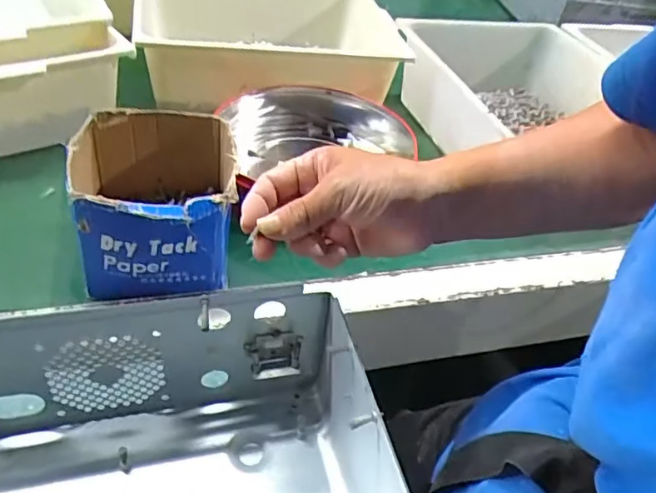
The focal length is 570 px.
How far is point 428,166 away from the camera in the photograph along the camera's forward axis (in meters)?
0.333

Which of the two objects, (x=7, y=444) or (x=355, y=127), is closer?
(x=7, y=444)

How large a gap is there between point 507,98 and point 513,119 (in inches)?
2.64

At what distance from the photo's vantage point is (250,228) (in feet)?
1.081

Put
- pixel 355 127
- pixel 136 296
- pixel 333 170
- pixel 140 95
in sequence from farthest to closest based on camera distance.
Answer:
pixel 355 127 → pixel 140 95 → pixel 136 296 → pixel 333 170

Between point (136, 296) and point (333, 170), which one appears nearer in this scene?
point (333, 170)

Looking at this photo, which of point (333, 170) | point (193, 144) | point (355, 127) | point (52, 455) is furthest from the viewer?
point (355, 127)

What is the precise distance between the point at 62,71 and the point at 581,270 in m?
0.597

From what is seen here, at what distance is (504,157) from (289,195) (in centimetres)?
13.1

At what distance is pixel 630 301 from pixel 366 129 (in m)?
0.649

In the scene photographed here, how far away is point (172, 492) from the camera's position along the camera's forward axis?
0.390 meters

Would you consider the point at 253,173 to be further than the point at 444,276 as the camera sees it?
Yes

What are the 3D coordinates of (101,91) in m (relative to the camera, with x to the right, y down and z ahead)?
(-0.262, -0.180, 0.665)

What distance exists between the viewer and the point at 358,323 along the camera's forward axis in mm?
553

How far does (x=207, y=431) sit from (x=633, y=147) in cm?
34.4

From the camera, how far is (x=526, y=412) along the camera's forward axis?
0.335m

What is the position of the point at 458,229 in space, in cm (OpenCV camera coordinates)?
(7.9, -1.0, 34.6)

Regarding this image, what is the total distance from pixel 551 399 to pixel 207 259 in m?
0.307

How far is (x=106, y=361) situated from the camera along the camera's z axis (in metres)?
0.386

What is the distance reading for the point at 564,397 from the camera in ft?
1.060

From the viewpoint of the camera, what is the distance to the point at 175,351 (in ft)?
1.315

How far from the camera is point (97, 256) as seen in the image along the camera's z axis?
488mm

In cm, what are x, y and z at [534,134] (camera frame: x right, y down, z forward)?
(12.4, -6.7, 34.4)
